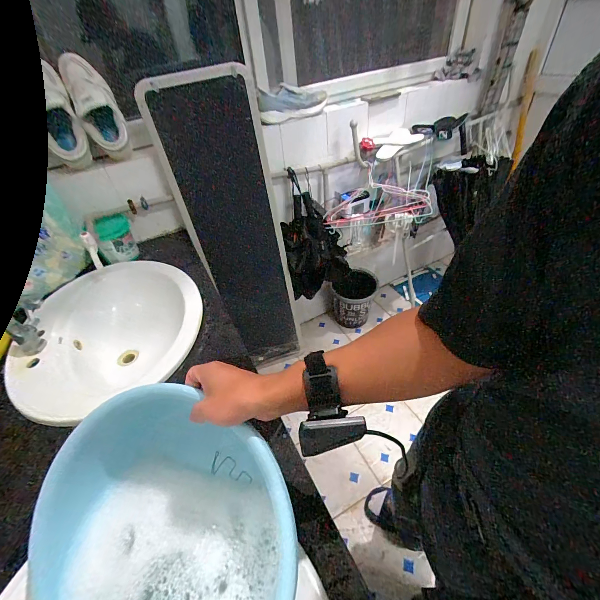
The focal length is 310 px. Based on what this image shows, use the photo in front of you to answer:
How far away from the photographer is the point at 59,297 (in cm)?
85.1

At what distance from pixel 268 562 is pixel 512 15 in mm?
1665

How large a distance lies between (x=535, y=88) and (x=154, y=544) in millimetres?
2011

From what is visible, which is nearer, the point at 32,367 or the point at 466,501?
the point at 466,501

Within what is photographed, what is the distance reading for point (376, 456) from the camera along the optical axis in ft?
3.971

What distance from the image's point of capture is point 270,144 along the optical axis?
1104 millimetres

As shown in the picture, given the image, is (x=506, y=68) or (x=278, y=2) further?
(x=278, y=2)

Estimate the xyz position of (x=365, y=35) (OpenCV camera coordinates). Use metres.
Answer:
(0.311, -1.260, 1.458)

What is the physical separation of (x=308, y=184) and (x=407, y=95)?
0.518m

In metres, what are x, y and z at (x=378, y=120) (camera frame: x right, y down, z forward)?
(0.316, -0.719, 1.227)

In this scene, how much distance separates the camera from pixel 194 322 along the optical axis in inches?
32.06

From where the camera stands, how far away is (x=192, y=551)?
39.2 cm

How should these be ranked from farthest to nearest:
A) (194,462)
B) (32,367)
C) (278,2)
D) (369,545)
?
1. (278,2)
2. (369,545)
3. (32,367)
4. (194,462)

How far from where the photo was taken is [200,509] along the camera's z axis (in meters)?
0.426

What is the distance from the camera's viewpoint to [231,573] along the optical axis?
37.3cm

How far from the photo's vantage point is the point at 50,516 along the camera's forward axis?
39.5 centimetres

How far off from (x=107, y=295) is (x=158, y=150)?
46.8 centimetres

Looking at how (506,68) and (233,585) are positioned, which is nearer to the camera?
(233,585)

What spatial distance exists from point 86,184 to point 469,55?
151.2 cm

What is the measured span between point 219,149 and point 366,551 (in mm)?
1421

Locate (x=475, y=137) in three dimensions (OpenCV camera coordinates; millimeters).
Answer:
(763, -709, 1332)

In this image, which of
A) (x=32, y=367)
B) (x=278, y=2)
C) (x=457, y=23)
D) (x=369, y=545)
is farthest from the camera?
(x=278, y=2)

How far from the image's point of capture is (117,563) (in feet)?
1.279
